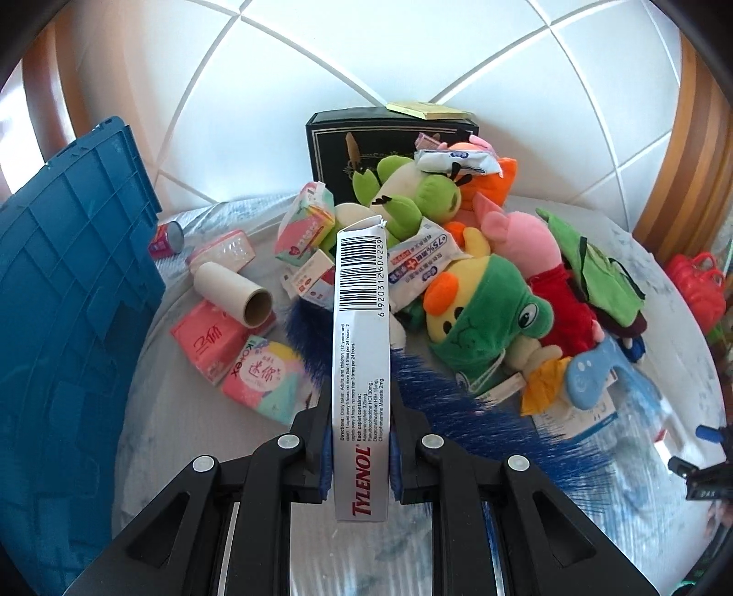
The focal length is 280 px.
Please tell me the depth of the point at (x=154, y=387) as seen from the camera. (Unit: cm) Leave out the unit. 30.3
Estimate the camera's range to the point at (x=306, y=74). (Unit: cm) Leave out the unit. 38.9
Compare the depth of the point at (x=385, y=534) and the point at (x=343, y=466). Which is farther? point at (x=385, y=534)
